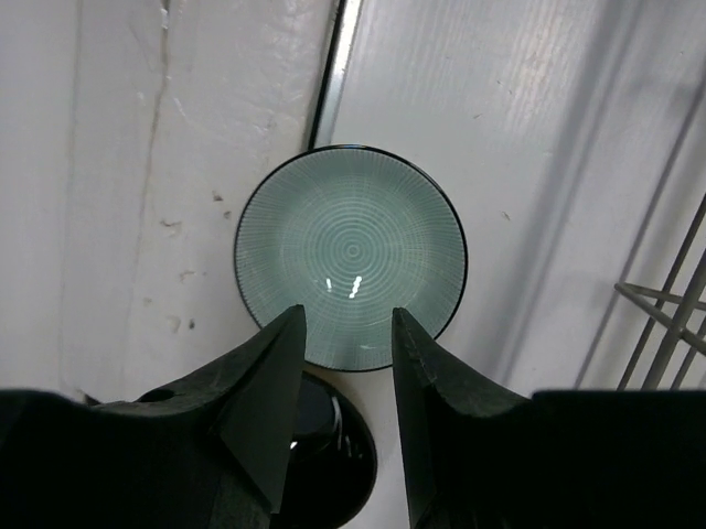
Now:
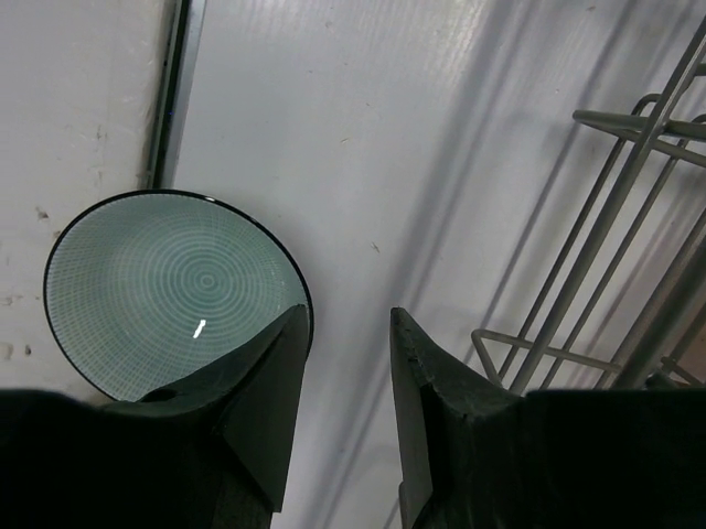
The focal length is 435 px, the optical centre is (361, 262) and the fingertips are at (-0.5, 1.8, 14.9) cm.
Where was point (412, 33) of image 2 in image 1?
[538, 16]
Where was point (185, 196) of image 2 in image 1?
[344, 149]
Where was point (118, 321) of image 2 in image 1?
[280, 283]
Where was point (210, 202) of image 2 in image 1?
[367, 150]
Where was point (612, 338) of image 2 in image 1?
out of view
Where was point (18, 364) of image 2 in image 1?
[182, 337]
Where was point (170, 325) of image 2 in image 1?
[320, 292]
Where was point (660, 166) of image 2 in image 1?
out of view
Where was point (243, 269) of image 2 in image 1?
[386, 237]
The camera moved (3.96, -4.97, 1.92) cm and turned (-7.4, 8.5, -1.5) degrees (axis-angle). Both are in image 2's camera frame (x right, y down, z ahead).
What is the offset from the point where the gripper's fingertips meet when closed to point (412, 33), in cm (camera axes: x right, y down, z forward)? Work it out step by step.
Match in image 1: (538, 16)
Lens distortion: small
Corrected for the turn = (538, 16) rotated by (7.4, -8.5, 1.5) degrees = (485, -45)
Disparity in y = -45 - 33 = -78 px
Pixels from centre = -45 - 262 = -307 px
Depth = (focal length × move down - pixels from centre × move ahead) / disparity = (435 × (-4.97) - (-307) × 1.92) / (-78) = (-2161.95 - (-589.44)) / (-78) = -1572.51 / (-78) = 20.2 cm
Right of the camera = (x - centre x) × depth / focal length = (412 - 361) × 20.2 / 435 = 2.4 cm
Down from the camera = (y - centre y) × depth / focal length = (33 - 262) × 20.2 / 435 = -10.6 cm
From the fingertips = (right, down, depth) - fingertips = (2.4, -10.6, 20.2) - (-0.5, 1.8, 14.9) = (2.9, -12.4, 5.3) cm
Between the fingers? no
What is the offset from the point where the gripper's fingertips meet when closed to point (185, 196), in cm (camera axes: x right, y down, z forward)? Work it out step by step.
Match in image 1: (344, 149)
Lens distortion: small
Corrected for the turn = (344, 149) rotated by (7.4, -8.5, 1.5) degrees = (280, 83)
Disparity in y = 83 - 196 = -113 px
Pixels from centre = 83 - 262 = -179 px
Depth = (focal length × move down - pixels from centre × move ahead) / disparity = (435 × (-4.97) - (-179) × 1.92) / (-113) = (-2161.95 - (-343.68)) / (-113) = -1818.27 / (-113) = 16.1 cm
Right of the camera = (x - centre x) × depth / focal length = (185 - 361) × 16.1 / 435 = -6.5 cm
Down from the camera = (y - centre y) × depth / focal length = (196 - 262) × 16.1 / 435 = -2.4 cm
From the fingertips = (right, down, depth) - fingertips = (-6.5, -2.4, 16.1) - (-0.5, 1.8, 14.9) = (-6.0, -4.2, 1.2) cm
Between the fingers? no
